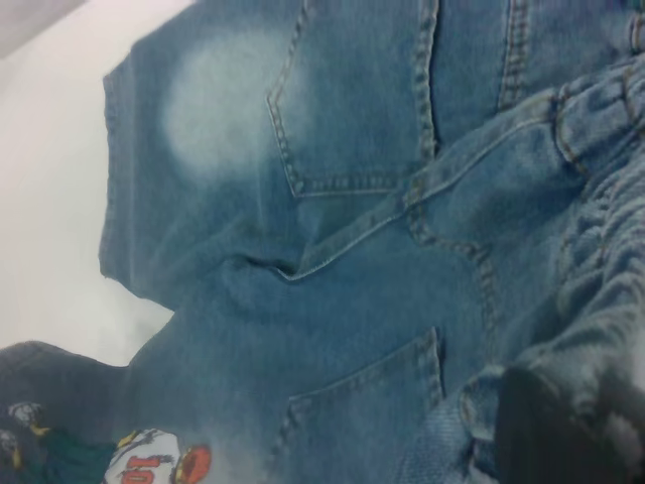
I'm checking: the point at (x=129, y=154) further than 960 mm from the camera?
No
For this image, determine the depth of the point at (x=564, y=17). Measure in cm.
Approximately 28.4 cm
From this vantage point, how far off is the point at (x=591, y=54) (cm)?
Approximately 27.8 cm
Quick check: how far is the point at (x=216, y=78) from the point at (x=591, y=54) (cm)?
Approximately 24.1 cm
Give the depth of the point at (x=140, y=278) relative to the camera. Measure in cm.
Approximately 49.0 cm
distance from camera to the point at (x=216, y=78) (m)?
Approximately 0.420 m
